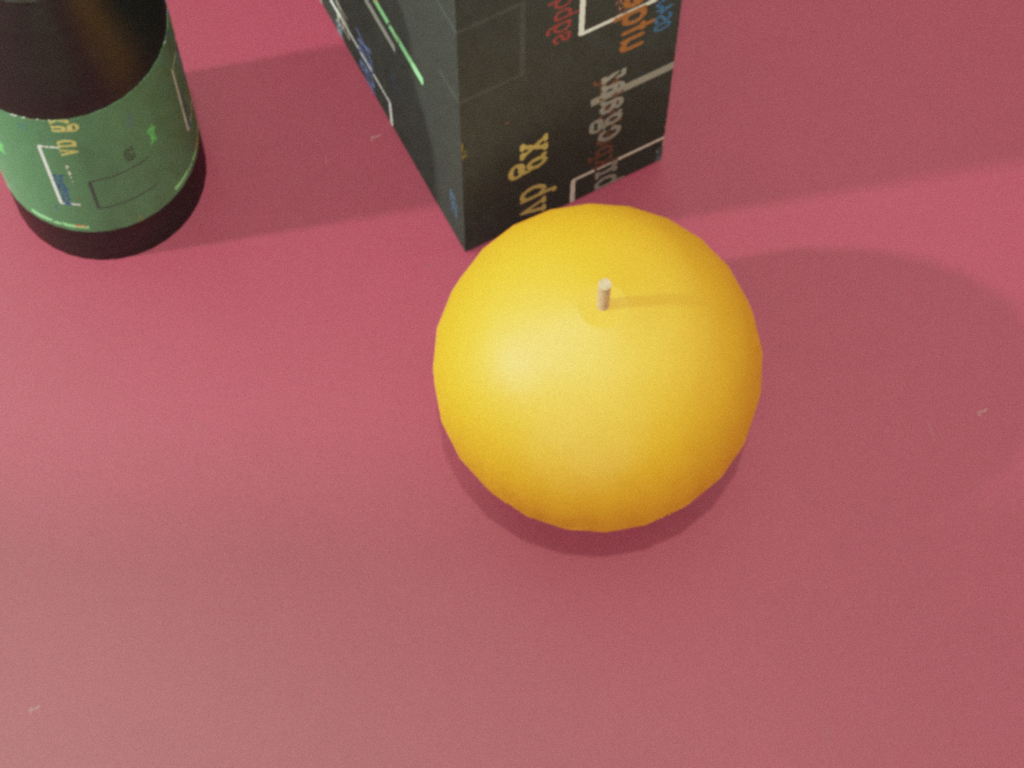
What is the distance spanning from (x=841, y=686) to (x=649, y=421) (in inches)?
3.20

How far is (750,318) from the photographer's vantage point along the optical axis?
1.574ft

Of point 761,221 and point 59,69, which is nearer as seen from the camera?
point 59,69

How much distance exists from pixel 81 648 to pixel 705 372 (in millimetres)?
149

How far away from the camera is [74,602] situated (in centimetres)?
50.4

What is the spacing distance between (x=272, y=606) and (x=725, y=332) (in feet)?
0.385

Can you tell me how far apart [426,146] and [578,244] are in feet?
0.220

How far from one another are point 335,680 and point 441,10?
14.7 centimetres

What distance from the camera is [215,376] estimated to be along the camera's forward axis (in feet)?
1.719

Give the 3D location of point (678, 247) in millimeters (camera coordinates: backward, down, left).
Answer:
(-472, -28, -34)

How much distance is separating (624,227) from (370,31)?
0.087 m

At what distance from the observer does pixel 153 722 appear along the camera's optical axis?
494 mm

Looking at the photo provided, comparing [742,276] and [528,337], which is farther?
[742,276]

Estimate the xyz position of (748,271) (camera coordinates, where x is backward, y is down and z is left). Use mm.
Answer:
(-534, -26, -55)

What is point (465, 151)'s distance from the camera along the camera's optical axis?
49.0cm

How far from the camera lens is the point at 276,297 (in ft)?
1.744

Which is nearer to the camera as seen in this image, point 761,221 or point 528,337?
point 528,337

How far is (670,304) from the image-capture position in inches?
18.21

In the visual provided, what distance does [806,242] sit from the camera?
0.537m

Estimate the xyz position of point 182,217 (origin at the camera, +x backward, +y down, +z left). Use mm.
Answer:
(-535, -39, 76)

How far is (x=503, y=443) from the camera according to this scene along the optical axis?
0.467m
